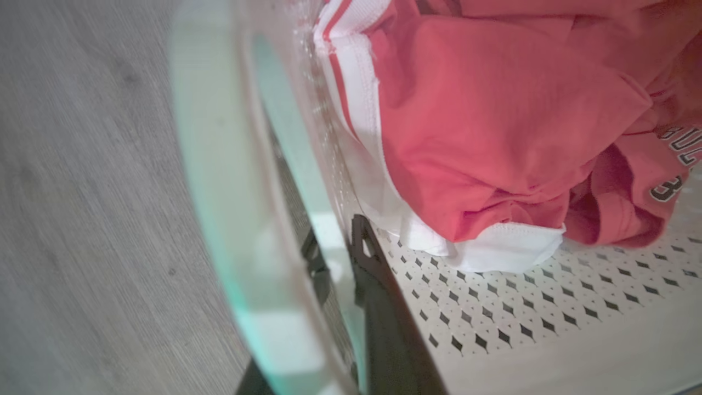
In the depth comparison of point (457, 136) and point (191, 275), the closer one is point (457, 136).
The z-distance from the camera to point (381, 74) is 131 mm.
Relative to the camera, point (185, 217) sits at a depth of 351 mm.
